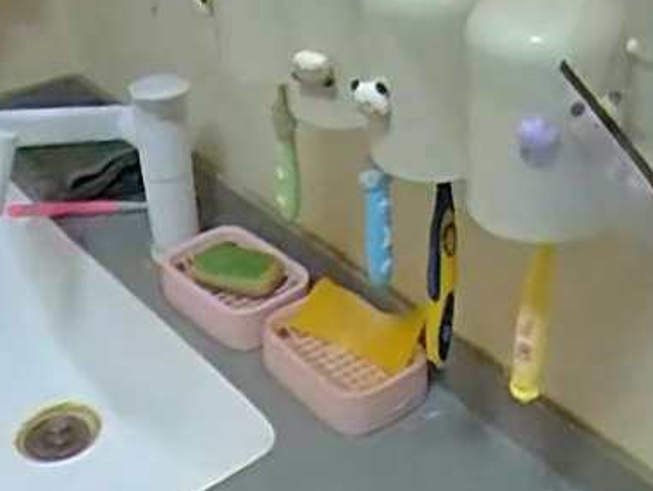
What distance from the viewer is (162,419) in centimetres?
93.1

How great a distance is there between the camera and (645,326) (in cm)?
59.5

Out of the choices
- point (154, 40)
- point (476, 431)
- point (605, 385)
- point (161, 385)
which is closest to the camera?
point (605, 385)

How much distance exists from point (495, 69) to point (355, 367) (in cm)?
37.7

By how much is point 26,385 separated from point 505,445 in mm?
486

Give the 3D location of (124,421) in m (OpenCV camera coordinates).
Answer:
(-0.192, 0.167, 0.949)

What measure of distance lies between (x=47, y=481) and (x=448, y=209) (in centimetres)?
54.7

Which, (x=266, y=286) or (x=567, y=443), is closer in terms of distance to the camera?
(x=567, y=443)

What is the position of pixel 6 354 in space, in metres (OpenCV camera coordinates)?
(-0.311, 0.105, 0.970)

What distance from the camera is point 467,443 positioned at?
0.717 meters

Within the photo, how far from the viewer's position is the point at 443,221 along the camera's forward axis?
546 mm

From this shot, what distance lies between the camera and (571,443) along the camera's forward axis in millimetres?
684

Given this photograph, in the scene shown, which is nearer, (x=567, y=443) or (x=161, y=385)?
(x=567, y=443)

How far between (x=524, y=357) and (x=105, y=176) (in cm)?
56.9

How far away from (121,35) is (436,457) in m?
0.578

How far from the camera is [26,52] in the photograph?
1040 millimetres

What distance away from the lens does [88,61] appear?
107.5cm

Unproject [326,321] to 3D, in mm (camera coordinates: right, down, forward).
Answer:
(0, 60, 799)

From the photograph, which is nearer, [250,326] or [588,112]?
[588,112]

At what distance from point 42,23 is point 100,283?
11.12 inches

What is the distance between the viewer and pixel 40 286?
38.75 inches

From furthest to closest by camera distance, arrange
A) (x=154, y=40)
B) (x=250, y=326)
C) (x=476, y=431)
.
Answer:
(x=154, y=40) → (x=250, y=326) → (x=476, y=431)

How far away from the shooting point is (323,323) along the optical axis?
798 mm
